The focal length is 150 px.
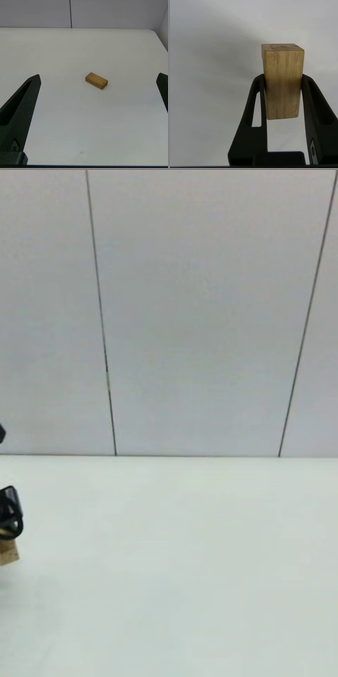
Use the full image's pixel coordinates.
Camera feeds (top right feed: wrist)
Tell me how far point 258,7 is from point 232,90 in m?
0.11

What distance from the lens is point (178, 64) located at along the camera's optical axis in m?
0.19

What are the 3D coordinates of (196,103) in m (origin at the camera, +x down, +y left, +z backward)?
(0.027, 0.076, -0.210)

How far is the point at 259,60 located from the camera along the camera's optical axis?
0.20 metres

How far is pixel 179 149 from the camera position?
234 mm

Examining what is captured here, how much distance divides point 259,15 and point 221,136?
177 millimetres

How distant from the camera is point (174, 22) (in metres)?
0.17

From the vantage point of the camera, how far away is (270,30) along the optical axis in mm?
184

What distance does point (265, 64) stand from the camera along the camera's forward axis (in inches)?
4.17

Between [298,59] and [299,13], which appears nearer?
[298,59]

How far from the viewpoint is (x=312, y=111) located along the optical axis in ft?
0.26

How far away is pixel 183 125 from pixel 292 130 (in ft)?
0.54

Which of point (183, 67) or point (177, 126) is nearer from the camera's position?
point (183, 67)

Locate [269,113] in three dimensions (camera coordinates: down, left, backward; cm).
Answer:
(2.5, -1.3, -12.3)

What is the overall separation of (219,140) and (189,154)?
5.1 cm

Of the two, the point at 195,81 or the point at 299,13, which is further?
the point at 195,81

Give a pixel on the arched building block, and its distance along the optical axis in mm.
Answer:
[282, 60], 104 mm

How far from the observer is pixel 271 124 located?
234 millimetres
